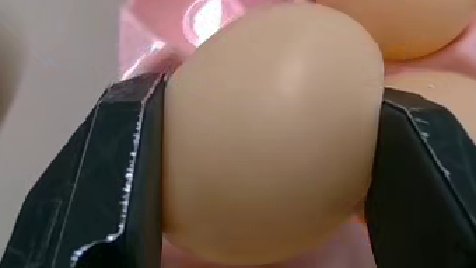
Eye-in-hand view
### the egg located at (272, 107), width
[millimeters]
33mm

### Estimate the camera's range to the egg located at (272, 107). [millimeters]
82mm

